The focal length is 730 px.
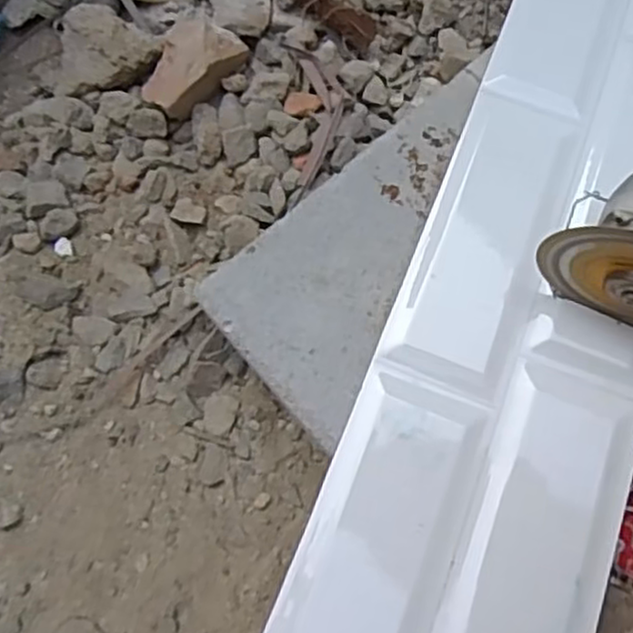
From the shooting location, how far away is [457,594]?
37.2 centimetres

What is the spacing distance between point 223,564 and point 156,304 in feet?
0.55

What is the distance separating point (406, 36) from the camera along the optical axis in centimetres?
52.2

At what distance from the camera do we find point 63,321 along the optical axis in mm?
507

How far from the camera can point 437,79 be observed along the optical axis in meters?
0.51

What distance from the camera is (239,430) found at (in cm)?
47.2

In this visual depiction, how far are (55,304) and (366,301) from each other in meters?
0.23

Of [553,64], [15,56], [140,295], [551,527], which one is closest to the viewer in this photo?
[551,527]

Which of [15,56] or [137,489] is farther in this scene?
[15,56]

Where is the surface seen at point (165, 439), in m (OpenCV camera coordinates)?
(-0.092, 0.074, 0.481)

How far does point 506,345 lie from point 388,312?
6.8 cm

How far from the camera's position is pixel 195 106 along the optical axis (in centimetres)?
53.8

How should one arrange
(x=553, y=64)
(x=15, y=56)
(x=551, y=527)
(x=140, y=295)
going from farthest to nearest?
(x=15, y=56) → (x=140, y=295) → (x=553, y=64) → (x=551, y=527)

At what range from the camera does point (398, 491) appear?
0.38m

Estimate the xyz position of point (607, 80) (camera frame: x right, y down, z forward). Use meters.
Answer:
(0.187, -0.151, 0.438)

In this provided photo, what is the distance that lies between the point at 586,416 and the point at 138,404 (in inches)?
10.81

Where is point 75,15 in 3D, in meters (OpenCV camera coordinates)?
(-0.185, -0.232, 0.549)

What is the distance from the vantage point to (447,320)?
40.8cm

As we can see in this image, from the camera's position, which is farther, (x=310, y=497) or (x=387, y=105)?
(x=387, y=105)

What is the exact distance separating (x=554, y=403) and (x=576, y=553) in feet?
0.24

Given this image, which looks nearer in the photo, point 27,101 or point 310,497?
point 310,497

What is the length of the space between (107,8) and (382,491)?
1.368ft

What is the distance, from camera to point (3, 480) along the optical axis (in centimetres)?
47.2
